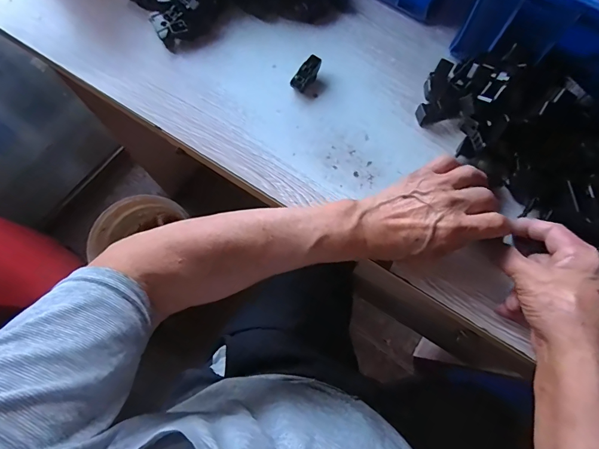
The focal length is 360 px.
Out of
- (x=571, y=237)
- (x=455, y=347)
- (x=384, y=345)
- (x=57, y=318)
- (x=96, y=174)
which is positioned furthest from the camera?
(x=96, y=174)

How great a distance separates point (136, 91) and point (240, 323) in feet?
1.157

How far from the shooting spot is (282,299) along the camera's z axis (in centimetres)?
57.8

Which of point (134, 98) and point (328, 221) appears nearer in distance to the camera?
point (328, 221)

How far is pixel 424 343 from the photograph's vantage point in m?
1.033

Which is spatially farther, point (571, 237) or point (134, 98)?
point (134, 98)

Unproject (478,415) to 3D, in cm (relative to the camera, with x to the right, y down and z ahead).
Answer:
(36.5, 39.0, 74.2)

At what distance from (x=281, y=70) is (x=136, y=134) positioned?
0.887m

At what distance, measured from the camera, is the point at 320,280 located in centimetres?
57.5

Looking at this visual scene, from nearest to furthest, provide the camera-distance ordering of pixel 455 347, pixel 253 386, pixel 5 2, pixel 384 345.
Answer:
pixel 253 386
pixel 5 2
pixel 455 347
pixel 384 345

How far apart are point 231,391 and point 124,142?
1.019 meters

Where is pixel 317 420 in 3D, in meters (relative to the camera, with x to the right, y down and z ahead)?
(0.017, 0.186, 0.345)

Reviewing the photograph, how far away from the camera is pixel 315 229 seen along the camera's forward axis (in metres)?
0.346

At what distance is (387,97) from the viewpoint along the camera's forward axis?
44.5 cm

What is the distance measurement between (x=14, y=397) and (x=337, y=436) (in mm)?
251

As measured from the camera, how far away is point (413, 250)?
341 mm

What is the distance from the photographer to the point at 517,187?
39.4 centimetres

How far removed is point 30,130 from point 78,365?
124.2cm

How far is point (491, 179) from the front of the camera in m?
0.394

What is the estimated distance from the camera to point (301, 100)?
44.1cm

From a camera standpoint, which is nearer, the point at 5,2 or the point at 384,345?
the point at 5,2

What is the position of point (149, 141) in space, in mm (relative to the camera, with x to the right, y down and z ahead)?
(-496, -275, 1200)

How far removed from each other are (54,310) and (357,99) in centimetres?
37.6
